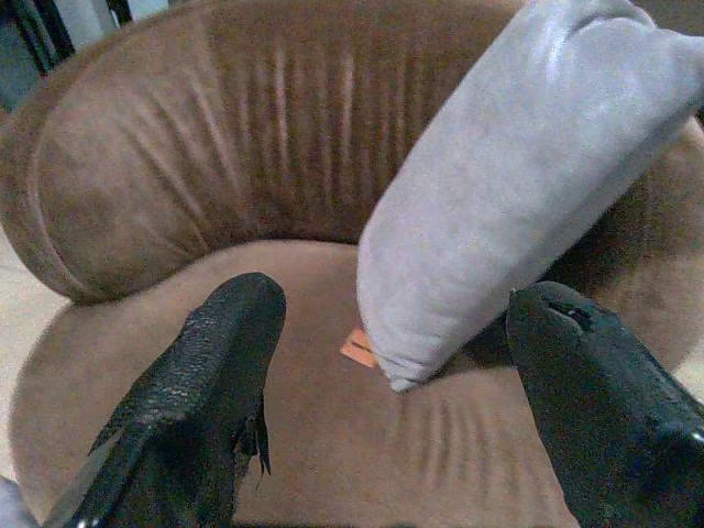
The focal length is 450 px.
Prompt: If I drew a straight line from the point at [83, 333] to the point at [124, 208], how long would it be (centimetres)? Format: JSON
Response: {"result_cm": 18.2}

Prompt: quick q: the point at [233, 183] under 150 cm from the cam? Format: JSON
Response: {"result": true}

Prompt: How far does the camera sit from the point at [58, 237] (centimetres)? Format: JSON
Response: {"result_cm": 59.1}

